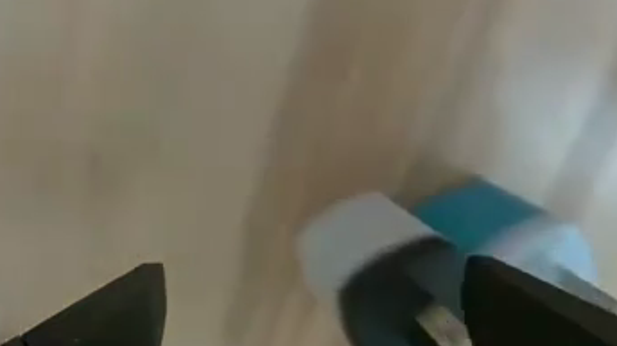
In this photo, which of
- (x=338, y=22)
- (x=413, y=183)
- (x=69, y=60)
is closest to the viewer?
(x=69, y=60)

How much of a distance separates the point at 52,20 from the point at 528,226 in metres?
0.117

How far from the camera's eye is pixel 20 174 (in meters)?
0.124

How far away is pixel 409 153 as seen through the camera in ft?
0.532

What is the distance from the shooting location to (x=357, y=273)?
12.7 centimetres

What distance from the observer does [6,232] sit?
4.99 inches

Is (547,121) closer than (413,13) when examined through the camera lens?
No

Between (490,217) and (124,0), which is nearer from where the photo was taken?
(124,0)

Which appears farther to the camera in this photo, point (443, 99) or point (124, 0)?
point (443, 99)

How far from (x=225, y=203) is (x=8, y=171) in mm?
51

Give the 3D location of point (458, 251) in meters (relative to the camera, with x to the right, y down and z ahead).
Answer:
(0.033, 0.018, 0.132)

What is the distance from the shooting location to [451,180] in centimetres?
17.1

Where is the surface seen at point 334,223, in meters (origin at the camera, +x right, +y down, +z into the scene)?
(0.006, 0.013, 0.148)

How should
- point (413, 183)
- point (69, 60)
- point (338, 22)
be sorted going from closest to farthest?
point (69, 60) < point (338, 22) < point (413, 183)

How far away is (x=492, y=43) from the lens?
0.530ft

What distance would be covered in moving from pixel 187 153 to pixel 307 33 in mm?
41

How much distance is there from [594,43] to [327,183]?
0.091 m

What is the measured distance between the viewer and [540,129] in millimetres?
178

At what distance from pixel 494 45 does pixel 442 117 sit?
24mm

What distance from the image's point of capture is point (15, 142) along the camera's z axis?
12.2cm

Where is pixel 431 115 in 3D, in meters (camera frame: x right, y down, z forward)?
(0.033, -0.016, 0.161)

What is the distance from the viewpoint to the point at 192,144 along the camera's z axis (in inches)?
5.42

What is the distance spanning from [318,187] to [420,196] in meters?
0.033
